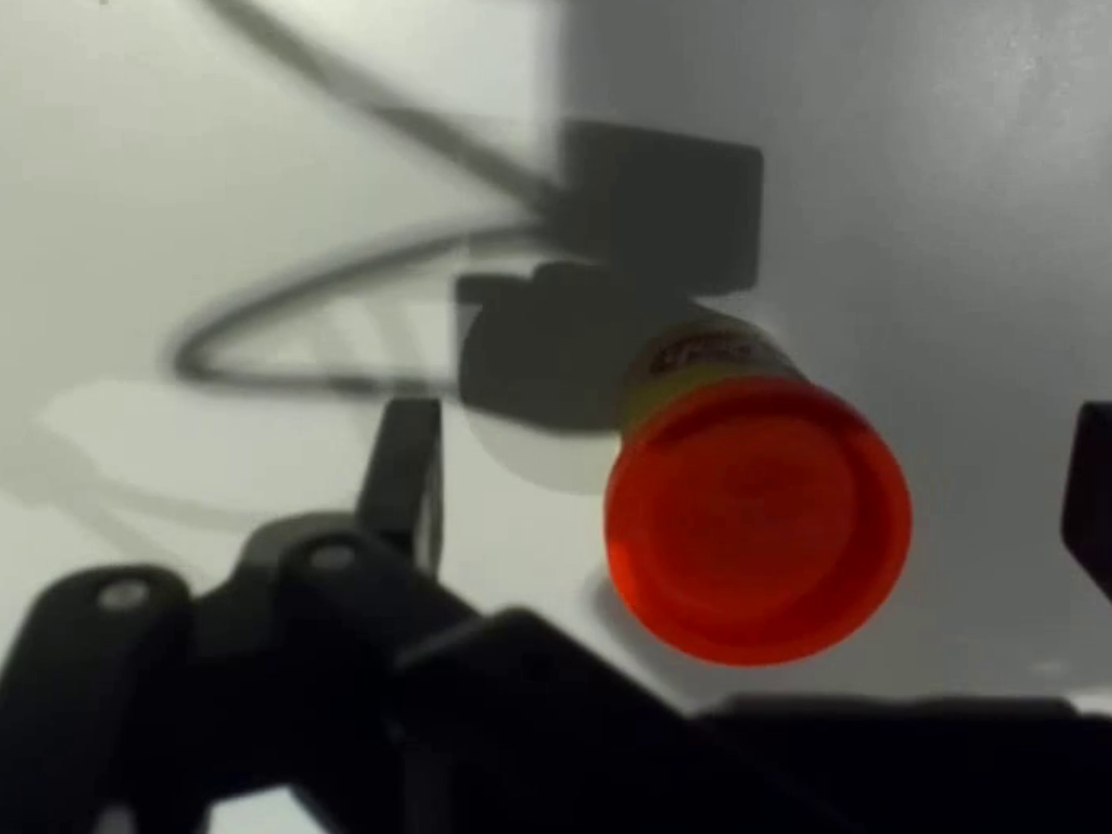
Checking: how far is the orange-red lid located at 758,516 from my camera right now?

Roughly 8 in from the viewpoint.

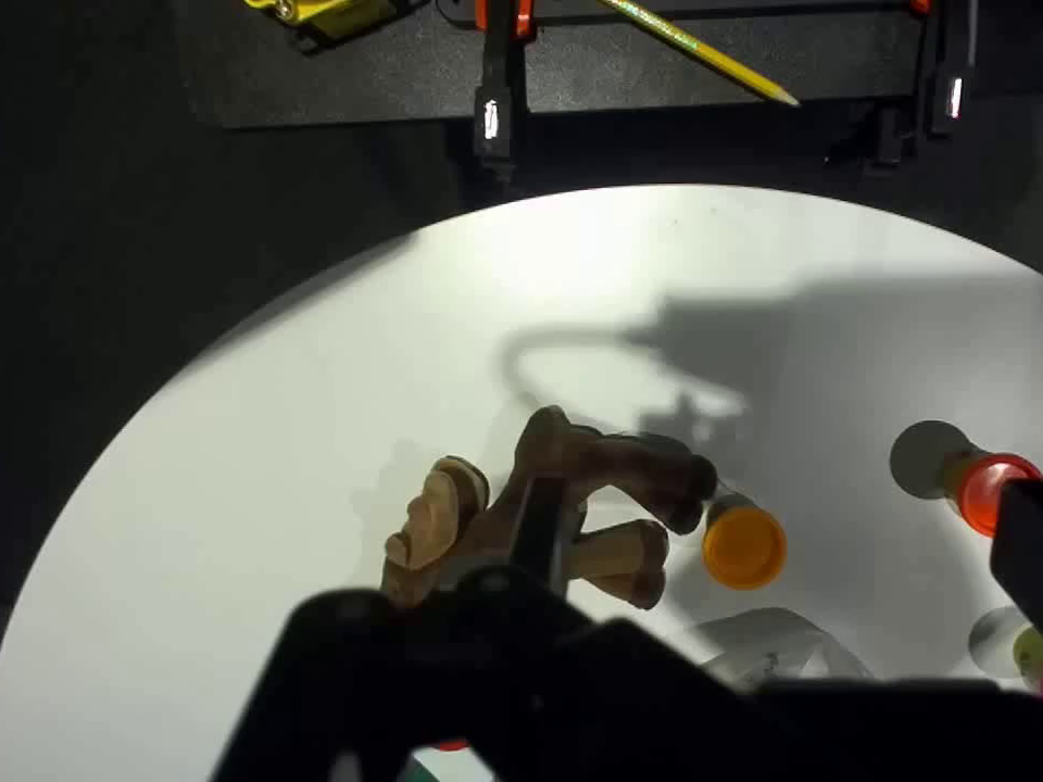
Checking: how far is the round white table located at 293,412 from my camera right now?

Roughly 21 in from the viewpoint.

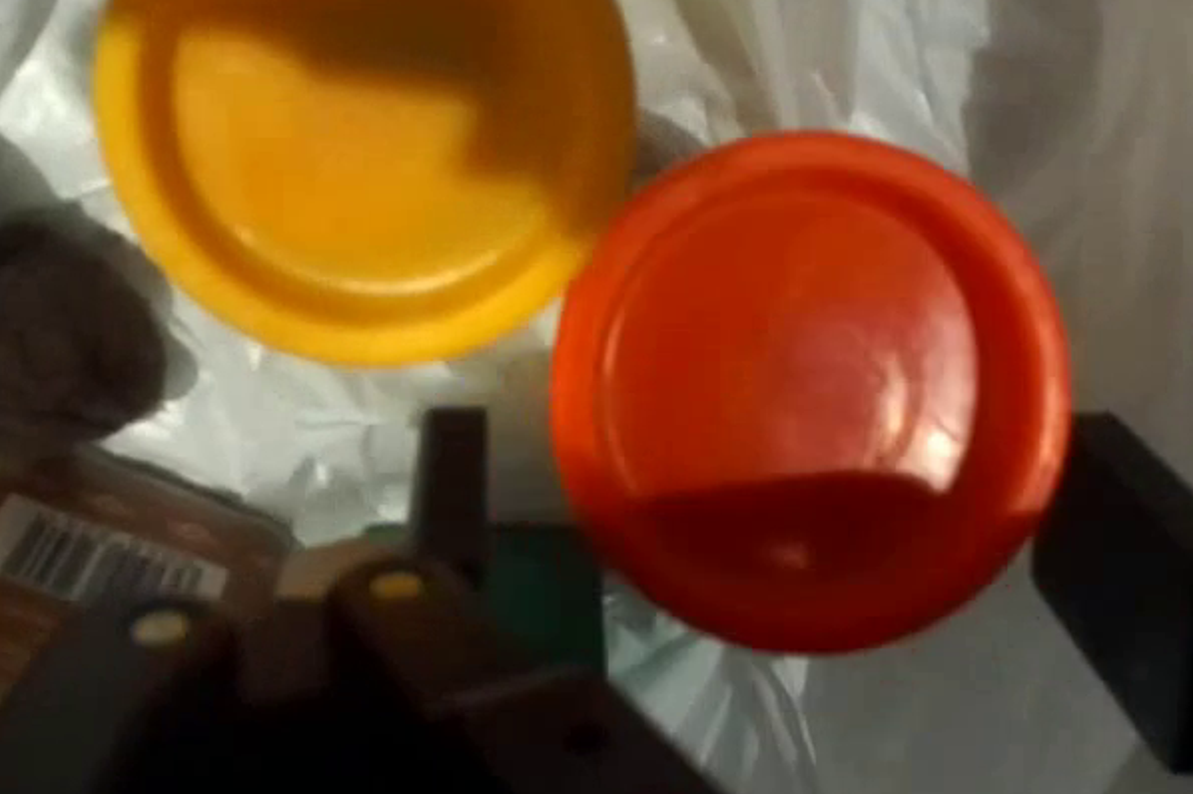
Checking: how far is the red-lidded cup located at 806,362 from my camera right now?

Roughly 6 in from the viewpoint.

